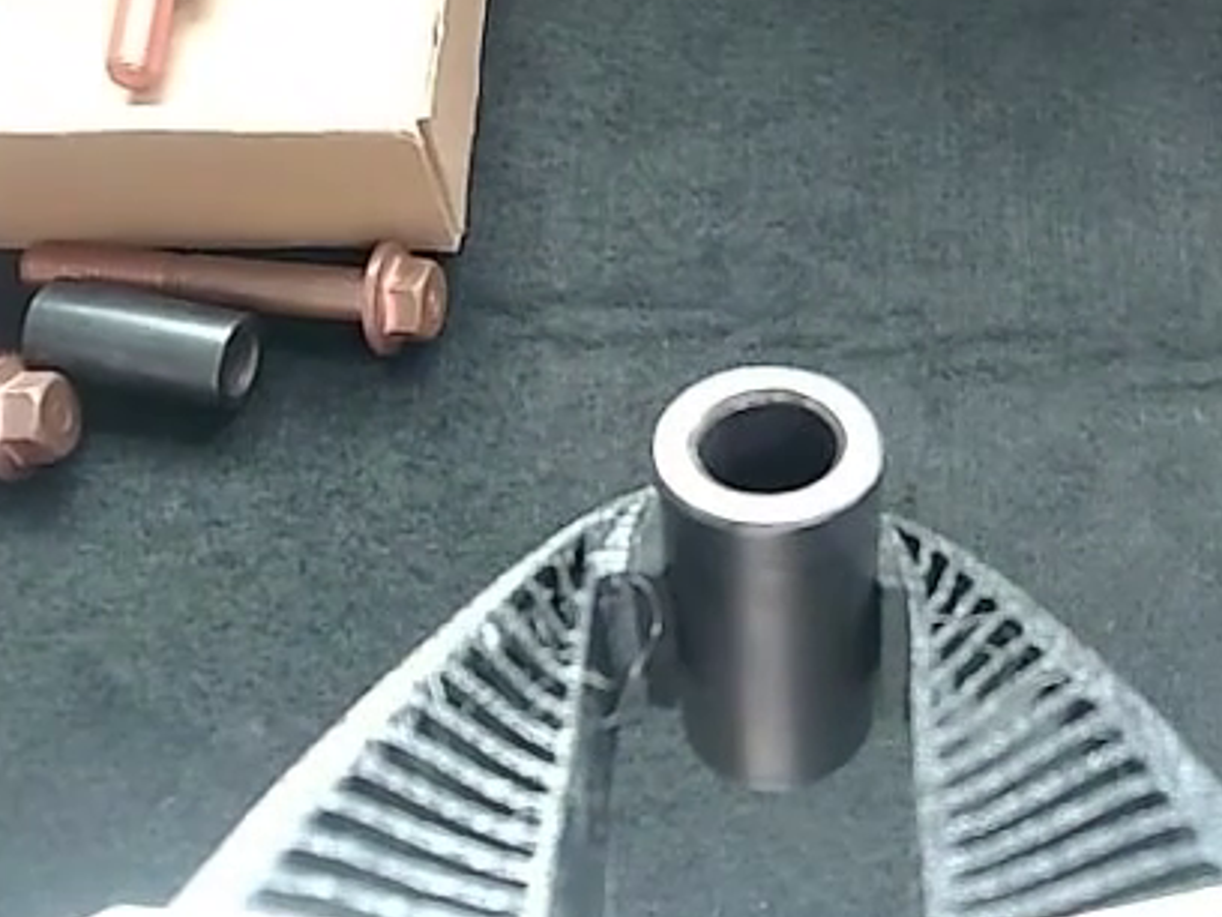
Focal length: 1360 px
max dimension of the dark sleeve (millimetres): 40
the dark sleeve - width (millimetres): 19
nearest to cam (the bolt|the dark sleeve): dark sleeve
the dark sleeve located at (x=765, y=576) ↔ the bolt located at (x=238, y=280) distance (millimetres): 177
